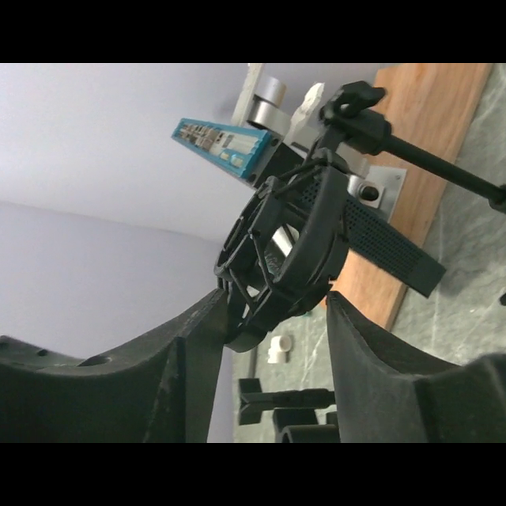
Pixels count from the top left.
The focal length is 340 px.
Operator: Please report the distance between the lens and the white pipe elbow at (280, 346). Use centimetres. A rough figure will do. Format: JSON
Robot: {"estimate_cm": 71}
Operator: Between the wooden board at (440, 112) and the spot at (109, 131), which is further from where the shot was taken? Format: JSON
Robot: {"estimate": "spot at (109, 131)"}
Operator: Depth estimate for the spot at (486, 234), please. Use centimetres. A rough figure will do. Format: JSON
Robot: {"estimate_cm": 38}
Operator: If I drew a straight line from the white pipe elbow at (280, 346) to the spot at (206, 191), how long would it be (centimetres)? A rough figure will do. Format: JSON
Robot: {"estimate_cm": 46}
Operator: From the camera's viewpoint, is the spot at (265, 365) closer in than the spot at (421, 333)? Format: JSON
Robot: {"estimate": false}
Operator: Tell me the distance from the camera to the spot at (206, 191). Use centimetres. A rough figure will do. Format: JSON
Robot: {"estimate_cm": 93}
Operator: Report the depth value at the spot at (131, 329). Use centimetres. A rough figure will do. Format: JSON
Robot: {"estimate_cm": 94}
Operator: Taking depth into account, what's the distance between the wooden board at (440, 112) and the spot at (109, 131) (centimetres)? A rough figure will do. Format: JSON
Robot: {"estimate_cm": 64}
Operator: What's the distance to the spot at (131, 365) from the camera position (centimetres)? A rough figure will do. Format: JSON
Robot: {"estimate_cm": 7}
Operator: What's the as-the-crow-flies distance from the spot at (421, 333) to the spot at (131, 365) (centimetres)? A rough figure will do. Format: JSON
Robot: {"estimate_cm": 46}
